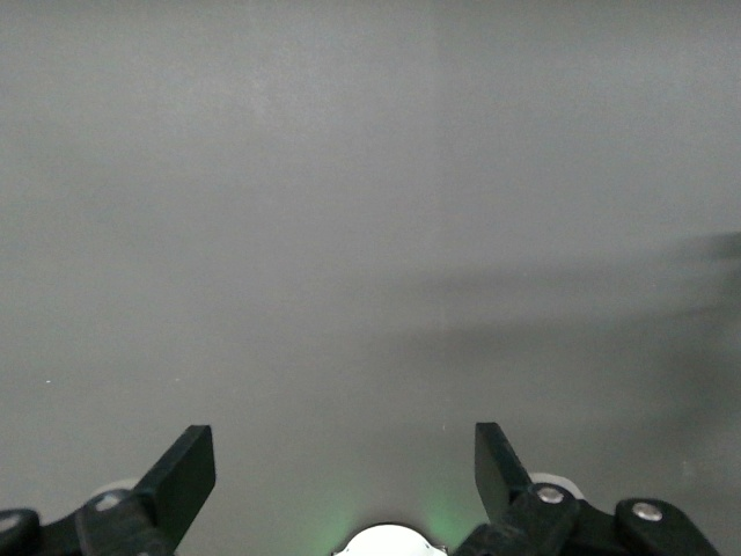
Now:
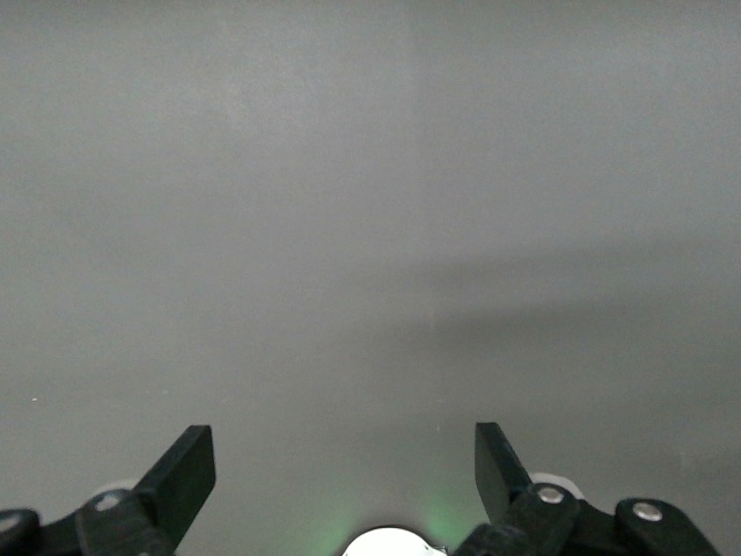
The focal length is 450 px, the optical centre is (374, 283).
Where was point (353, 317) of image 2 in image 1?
[366, 314]
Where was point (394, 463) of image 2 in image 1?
[398, 461]
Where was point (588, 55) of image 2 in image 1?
[608, 65]
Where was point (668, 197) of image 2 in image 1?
[681, 208]
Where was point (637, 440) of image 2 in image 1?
[640, 448]
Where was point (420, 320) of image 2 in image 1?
[432, 319]
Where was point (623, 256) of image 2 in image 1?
[634, 264]
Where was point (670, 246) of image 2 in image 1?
[681, 256]
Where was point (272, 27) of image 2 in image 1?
[301, 26]
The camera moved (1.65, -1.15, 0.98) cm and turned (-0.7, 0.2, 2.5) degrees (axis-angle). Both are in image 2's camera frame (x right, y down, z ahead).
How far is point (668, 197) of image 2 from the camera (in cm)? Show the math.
Match in image 1: (681, 208)
Lens distortion: small
Without the rotation = (681, 208) rotated by (0.7, -0.2, -2.5) degrees = (676, 189)
Disparity in x = 676 - 668 = 8 px, too small to triangulate
Depth ≈ 55.5 cm
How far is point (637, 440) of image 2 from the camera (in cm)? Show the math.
Match in image 1: (640, 448)
Lens distortion: small
Without the rotation = (640, 448) rotated by (0.7, -0.2, -2.5) degrees = (644, 430)
Disparity in y = 430 - 440 = -10 px
Pixels from centre = 430 - 283 = 147 px
Depth = (focal length * move down - pixels from centre * move ahead) / disparity = (450 * (-1.15) - 147 * 0.98) / (-10) = (-517.5 - 144.06) / (-10) = -661.56 / (-10) = 66.2 cm
